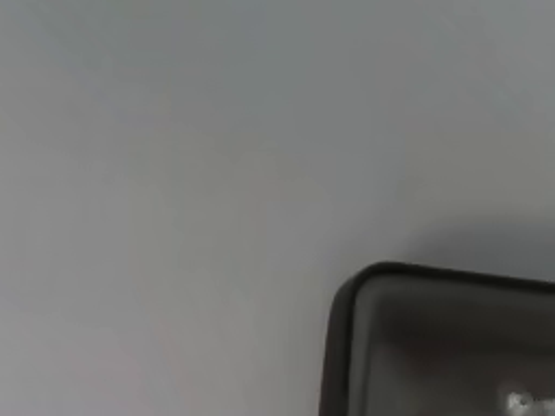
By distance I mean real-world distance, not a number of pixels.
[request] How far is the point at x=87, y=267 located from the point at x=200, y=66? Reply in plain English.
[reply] The point at x=87, y=267 and the point at x=200, y=66 are 4.7 centimetres apart.
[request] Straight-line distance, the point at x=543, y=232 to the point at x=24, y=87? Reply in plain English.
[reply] As the crow flies, the point at x=543, y=232 to the point at x=24, y=87 is 10.8 centimetres.
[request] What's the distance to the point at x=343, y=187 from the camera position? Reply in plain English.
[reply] The point at x=343, y=187 is at a depth of 26.5 centimetres.
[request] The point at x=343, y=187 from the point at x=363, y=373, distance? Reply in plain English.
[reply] Going straight from the point at x=343, y=187 to the point at x=363, y=373 covers 4.0 centimetres.
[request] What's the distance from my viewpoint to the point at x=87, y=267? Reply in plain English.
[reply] The point at x=87, y=267 appears at a camera distance of 25.1 centimetres.
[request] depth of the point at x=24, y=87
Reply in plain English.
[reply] The estimated depth of the point at x=24, y=87 from the camera is 25.5 centimetres.
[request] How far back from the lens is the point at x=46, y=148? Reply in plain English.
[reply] The range from the camera to the point at x=46, y=148 is 25.3 centimetres.
